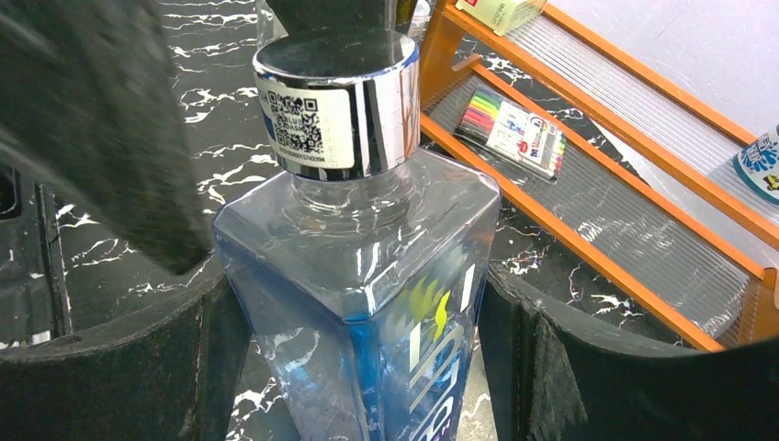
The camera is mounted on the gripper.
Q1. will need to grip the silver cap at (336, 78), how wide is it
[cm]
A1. 3.4 centimeters.

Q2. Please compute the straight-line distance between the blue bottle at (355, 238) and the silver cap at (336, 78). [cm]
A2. 3.6 centimeters.

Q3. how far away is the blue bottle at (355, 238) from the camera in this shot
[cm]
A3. 9.3 centimeters.

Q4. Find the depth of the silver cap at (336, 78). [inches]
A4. 2.9 inches.

